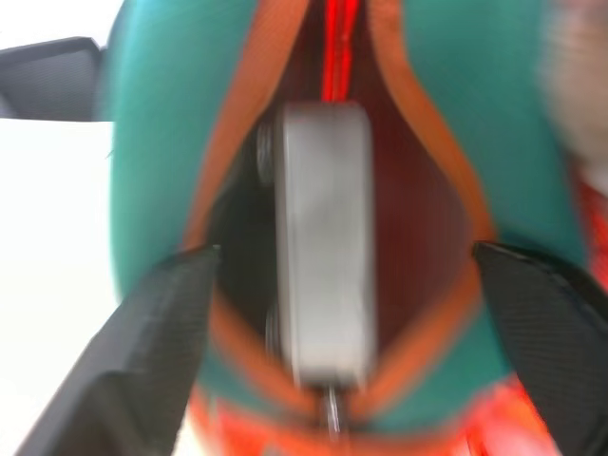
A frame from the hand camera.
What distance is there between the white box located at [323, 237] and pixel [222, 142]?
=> 1.3 inches
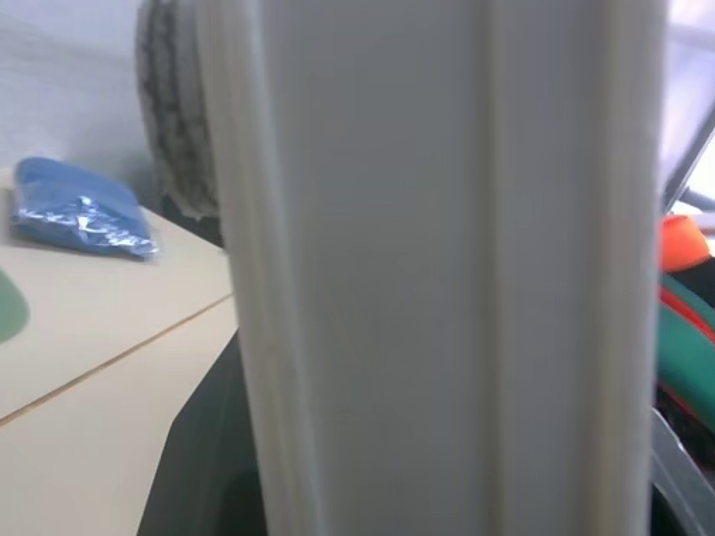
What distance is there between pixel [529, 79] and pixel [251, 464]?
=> 2.0 inches
